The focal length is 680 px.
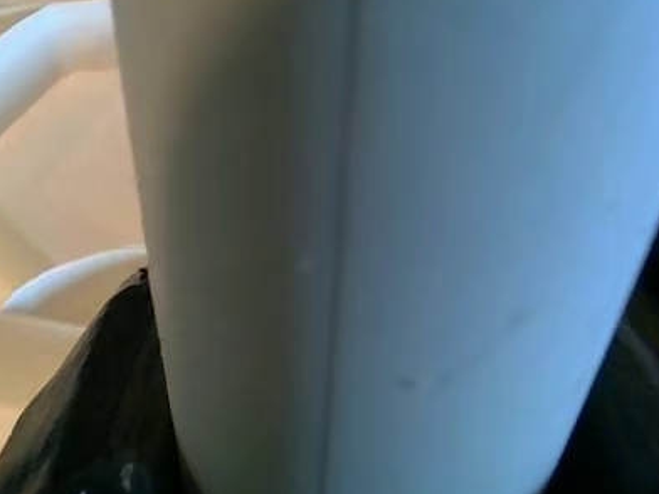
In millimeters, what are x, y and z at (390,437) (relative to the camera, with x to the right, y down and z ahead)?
(5, 14, 53)

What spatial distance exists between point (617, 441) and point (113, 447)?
0.138ft

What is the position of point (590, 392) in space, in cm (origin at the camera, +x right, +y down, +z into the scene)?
(2.3, 1.3, 6.2)

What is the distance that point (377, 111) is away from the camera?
0.153 ft

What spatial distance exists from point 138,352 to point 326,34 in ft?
0.120

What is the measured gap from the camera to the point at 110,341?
0.066 meters

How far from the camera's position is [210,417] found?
0.184 ft

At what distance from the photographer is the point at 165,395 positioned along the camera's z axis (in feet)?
0.201

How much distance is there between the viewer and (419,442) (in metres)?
0.053

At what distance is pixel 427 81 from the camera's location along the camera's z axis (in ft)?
0.150

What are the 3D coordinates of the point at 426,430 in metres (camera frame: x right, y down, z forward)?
(0.007, 0.014, 0.053)

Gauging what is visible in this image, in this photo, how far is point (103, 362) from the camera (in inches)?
2.50

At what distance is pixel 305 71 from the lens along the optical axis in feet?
0.150

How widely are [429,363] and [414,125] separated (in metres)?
0.018

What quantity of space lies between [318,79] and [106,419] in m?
0.035

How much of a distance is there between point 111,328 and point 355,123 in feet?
0.115

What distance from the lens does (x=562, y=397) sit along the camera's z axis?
2.26 inches
